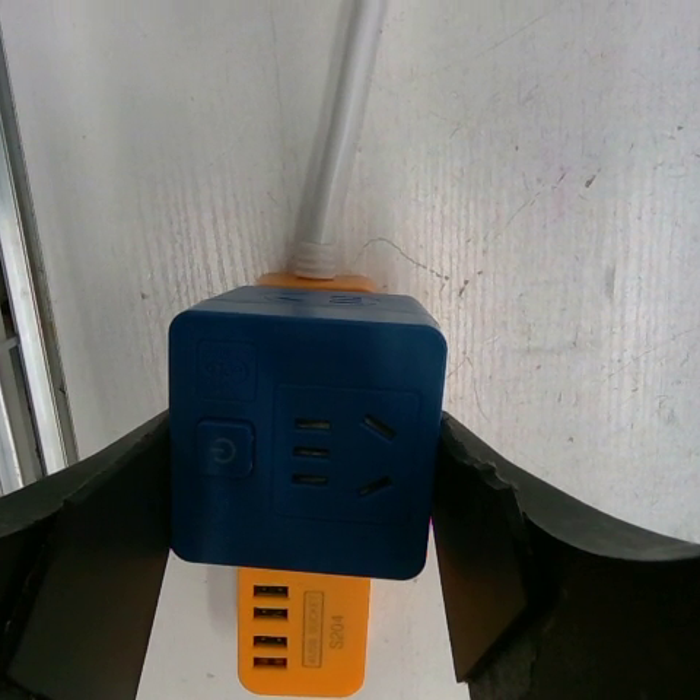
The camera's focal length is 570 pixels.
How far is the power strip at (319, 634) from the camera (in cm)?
20.5
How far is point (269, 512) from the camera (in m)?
0.123
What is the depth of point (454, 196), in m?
0.203
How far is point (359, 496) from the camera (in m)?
0.122
